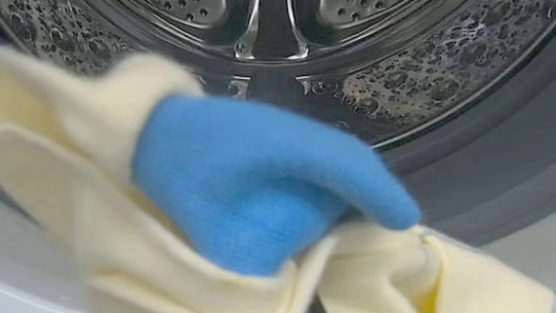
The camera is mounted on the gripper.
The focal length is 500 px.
How far does the surface at (224, 9) sit from the surface at (480, 146)? Measure in centimetres. Format: JSON -> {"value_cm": 35.2}
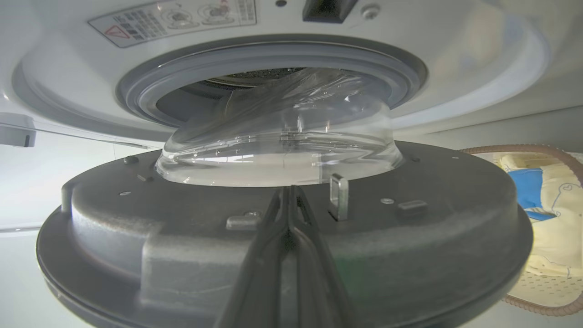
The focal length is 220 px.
How far does the surface at (536, 201) sit from the surface at (523, 166)? Measure in centimetres. Format: JSON -> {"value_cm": 6.3}
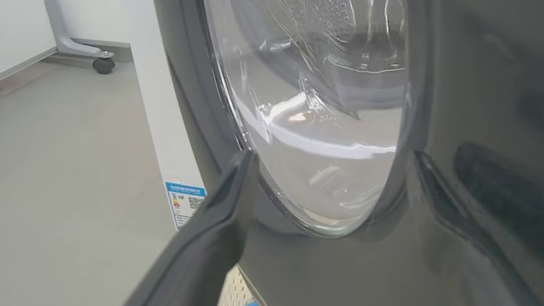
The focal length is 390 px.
How far does the surface at (148, 192) sit from the surface at (35, 75)? Measure in centimetres. Format: JSON -> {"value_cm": 76.9}
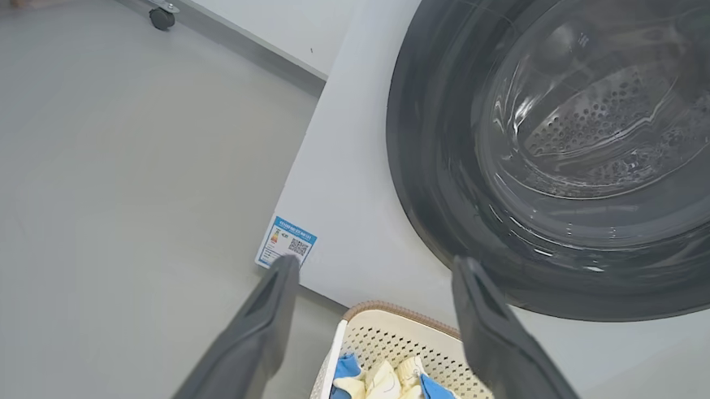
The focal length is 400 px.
How far does the surface at (261, 145) sit from the surface at (666, 124)? Measure in centimetres. Format: JSON -> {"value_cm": 73.0}
